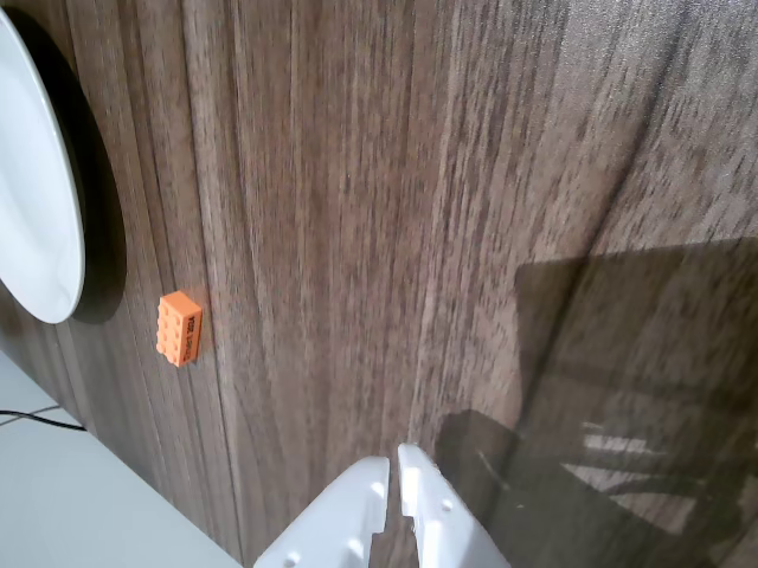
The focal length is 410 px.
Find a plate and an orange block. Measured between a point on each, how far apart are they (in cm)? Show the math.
Plate: pixel (40, 218), depth ≈ 26.8 cm
Orange block: pixel (180, 316), depth ≈ 19.8 cm
Gap in the image plane ≈ 13.4 cm
Depth gap = 26.8 - 19.8 = 7.0 cm
Total distance = √(gap in the image plane² + depth gap²) = √(13.4² + 7.0²) = 15.1 cm
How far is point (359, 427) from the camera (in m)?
0.17
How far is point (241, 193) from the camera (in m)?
0.16
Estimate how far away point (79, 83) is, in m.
0.21
